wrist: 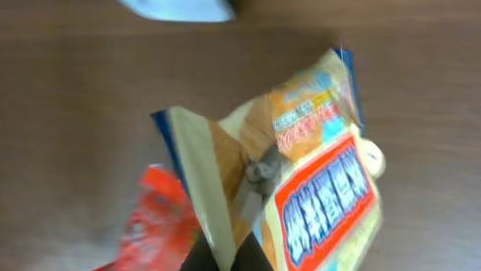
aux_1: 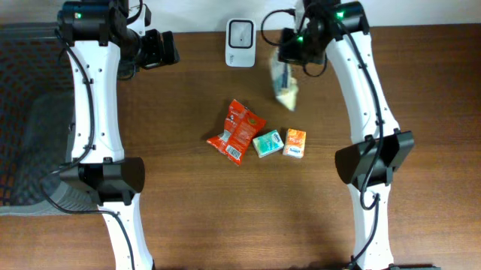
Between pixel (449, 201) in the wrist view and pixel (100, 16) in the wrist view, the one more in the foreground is pixel (449, 201) in the wrist view.
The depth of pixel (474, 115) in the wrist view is 24.3 centimeters.
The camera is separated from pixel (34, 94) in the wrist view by 38.4 centimeters.
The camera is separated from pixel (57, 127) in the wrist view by 37.6 centimeters.
